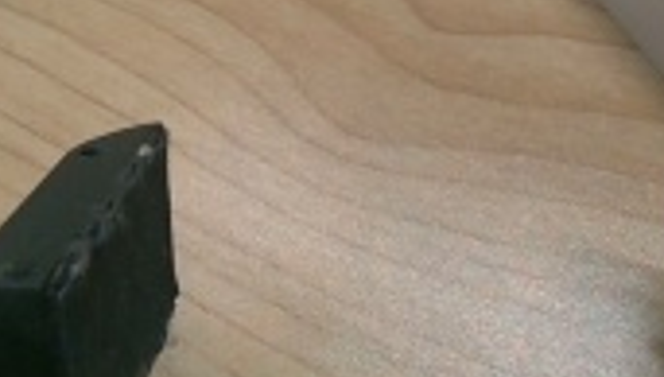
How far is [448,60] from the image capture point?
14.0 cm

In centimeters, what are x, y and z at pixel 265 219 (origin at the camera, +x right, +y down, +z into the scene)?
(-1.0, 0.5, 13.2)

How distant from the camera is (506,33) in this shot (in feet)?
0.463

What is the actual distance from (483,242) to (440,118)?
2.3 cm

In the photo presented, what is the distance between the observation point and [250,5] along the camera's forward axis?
0.153 m

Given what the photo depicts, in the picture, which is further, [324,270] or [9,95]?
[9,95]

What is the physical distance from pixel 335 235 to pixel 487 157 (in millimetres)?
26

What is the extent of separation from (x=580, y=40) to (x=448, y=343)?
56 mm

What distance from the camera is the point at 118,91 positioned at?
0.149 meters

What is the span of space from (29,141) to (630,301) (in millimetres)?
101

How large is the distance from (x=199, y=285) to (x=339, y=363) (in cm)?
2.5

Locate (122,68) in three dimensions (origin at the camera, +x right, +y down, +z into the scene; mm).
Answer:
(-37, -22, 152)

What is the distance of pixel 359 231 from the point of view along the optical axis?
0.129m

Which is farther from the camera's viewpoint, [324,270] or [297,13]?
[297,13]

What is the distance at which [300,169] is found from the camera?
0.445ft

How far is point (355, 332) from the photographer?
0.398 feet

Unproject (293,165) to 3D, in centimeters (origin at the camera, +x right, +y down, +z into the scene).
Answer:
(-0.6, -0.4, 13.6)

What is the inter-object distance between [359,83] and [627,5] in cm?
4.5

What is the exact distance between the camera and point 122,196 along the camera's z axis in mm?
83

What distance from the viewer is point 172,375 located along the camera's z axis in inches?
4.85
